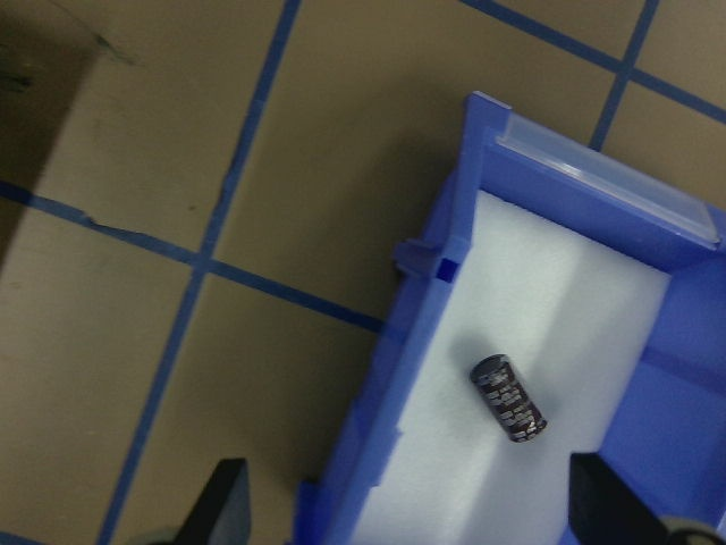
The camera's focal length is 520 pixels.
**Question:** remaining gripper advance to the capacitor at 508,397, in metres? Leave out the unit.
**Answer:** 0.207

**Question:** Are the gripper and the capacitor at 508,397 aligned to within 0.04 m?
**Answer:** No.

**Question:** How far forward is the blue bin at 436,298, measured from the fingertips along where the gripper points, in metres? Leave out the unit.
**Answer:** 0.101

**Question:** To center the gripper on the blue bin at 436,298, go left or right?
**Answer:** right

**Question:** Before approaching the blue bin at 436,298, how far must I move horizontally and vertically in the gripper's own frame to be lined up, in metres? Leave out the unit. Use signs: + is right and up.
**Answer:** (0.022, 0.037)

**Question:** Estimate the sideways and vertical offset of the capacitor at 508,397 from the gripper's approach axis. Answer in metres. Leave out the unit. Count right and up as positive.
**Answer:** (0.088, -0.050)

